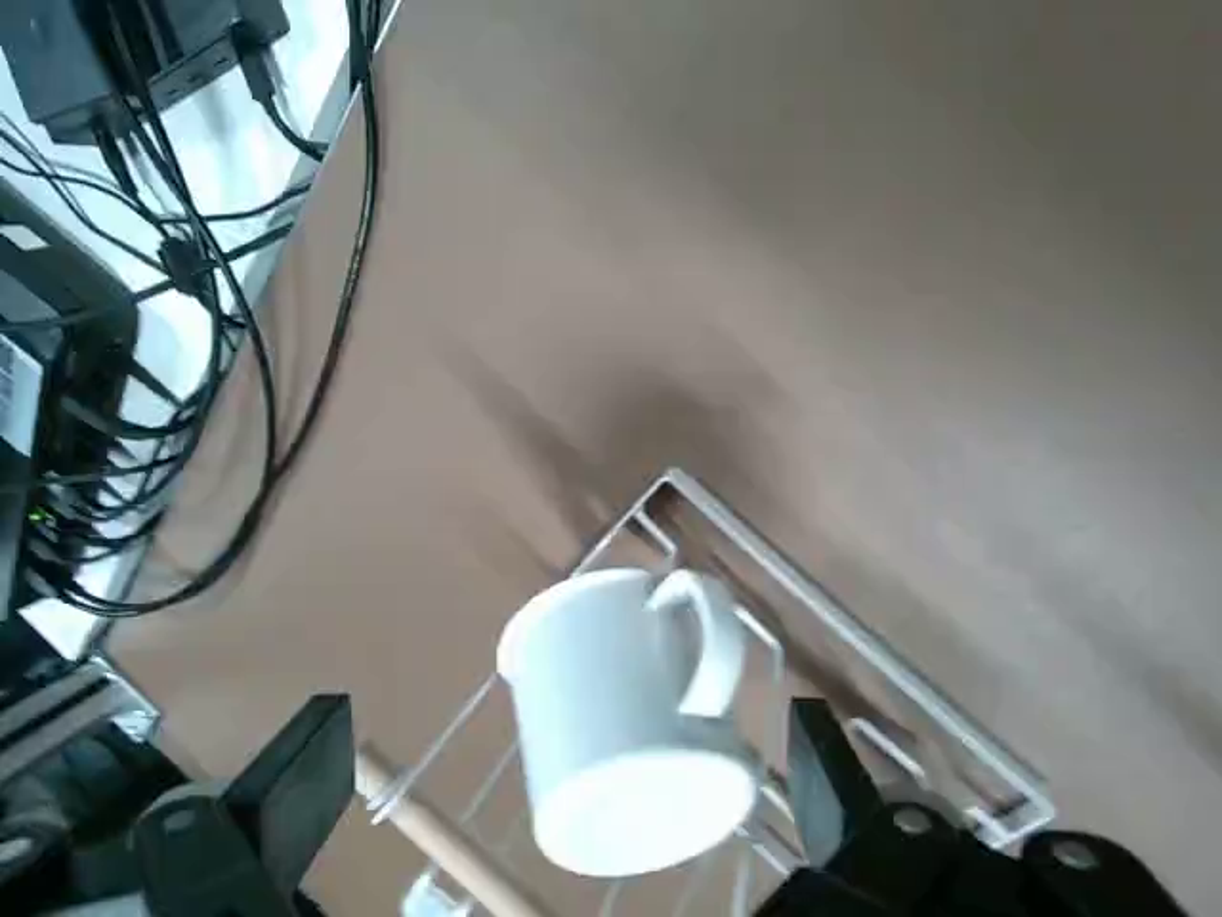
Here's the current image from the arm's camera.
Question: How wide is the white mug at <638, 765>, for grasping purposes?
Options: 9.9 cm | 4.2 cm | 6.5 cm | 2.7 cm
Answer: 6.5 cm

Question: How far is the white mug at <638, 765> from the cup rack at <489, 887>?
Options: 3.6 cm | 1.9 cm | 13.0 cm | 6.8 cm
Answer: 6.8 cm

